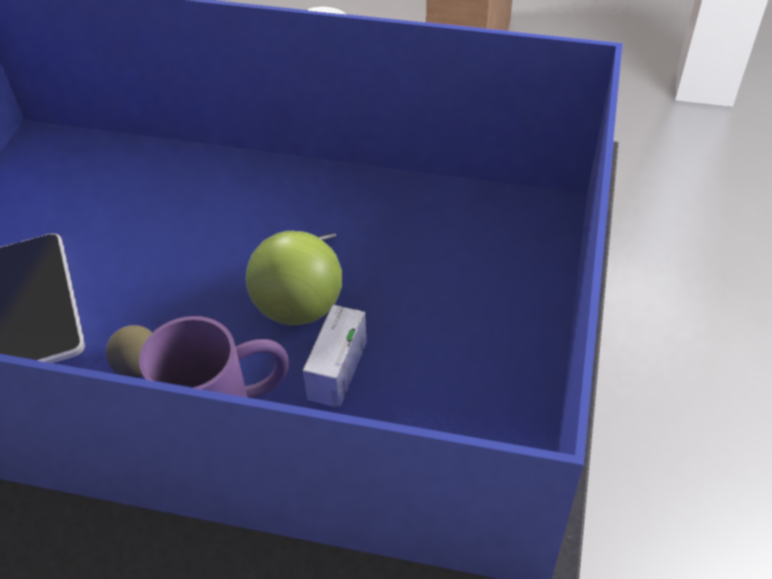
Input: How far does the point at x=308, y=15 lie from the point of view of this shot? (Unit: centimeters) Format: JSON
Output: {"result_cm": 79.7}
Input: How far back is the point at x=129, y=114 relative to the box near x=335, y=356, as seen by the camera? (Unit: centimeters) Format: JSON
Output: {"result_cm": 22.2}
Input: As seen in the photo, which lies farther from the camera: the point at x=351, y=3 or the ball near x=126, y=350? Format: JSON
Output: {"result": "point at x=351, y=3"}
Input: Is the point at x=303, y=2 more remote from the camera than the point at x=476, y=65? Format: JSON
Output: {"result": true}
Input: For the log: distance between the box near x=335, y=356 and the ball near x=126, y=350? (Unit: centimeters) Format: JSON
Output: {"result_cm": 16.5}
